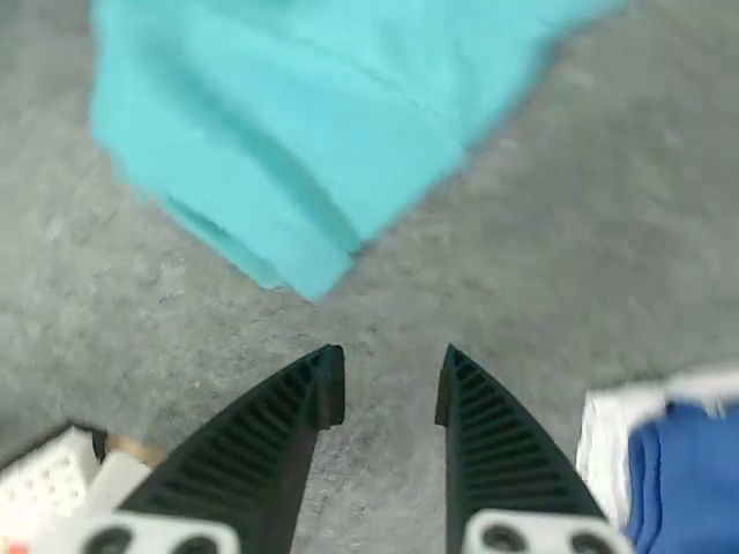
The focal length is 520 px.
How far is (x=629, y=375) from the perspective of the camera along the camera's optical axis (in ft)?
0.87

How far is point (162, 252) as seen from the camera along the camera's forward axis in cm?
22.8

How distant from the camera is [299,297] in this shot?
0.24m

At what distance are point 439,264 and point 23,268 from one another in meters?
0.18

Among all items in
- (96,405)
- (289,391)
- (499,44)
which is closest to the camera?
(289,391)

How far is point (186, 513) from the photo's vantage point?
3.07 inches

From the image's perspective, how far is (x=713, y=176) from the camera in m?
0.23

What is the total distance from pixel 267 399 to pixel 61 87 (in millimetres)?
169

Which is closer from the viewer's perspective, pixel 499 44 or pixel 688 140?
pixel 499 44

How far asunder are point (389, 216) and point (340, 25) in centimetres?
7.7

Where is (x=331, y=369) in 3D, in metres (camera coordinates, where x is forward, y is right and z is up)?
(0.124, -0.012, -0.022)

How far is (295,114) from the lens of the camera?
0.21 m

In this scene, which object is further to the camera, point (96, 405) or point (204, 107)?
point (96, 405)

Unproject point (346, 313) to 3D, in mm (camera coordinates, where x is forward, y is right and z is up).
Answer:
(244, -16, -17)

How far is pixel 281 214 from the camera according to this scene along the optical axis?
0.736 ft

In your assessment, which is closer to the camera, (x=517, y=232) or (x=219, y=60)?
(x=219, y=60)

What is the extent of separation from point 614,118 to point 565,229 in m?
0.05

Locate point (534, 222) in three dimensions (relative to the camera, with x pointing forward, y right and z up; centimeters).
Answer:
(23.3, 6.8, 2.5)

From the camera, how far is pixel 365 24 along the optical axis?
0.620 feet

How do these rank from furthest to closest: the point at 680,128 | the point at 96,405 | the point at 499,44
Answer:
the point at 96,405, the point at 680,128, the point at 499,44

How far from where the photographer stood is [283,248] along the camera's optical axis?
22.9cm

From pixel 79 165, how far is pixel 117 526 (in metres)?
0.18

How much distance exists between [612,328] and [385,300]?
113 millimetres
